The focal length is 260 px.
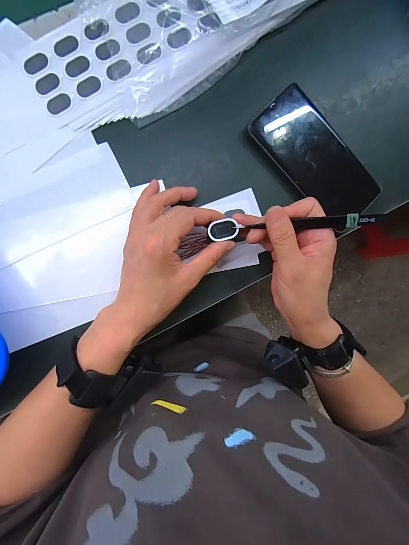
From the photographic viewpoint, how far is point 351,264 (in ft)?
3.511

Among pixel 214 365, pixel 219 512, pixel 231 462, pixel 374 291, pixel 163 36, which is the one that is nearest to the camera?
pixel 219 512

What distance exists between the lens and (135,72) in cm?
25.9

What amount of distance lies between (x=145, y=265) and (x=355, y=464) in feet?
0.802

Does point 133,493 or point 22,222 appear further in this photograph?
point 22,222

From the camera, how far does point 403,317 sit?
111.5cm

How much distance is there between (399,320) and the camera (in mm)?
1117

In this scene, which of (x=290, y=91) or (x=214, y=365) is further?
(x=214, y=365)

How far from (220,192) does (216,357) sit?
22.4cm

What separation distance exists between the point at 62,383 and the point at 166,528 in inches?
5.21

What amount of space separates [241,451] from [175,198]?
0.770 ft

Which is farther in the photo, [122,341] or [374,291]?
[374,291]

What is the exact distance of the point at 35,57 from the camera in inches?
10.07

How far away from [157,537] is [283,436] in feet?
0.391

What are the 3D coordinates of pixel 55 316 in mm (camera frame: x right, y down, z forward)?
(-159, 47, 276)

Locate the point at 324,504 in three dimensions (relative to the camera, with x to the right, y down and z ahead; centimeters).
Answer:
(8.3, 16.1, 17.9)

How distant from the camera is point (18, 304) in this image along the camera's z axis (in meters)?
0.269

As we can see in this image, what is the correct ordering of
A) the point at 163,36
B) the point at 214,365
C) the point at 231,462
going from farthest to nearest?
the point at 214,365, the point at 163,36, the point at 231,462

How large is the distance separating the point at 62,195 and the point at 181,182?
12.6cm

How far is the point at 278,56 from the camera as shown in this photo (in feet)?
0.945

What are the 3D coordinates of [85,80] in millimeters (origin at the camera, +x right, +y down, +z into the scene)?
(-120, -193, 260)

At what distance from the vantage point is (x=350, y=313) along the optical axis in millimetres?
1083

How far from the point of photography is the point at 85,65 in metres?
0.258
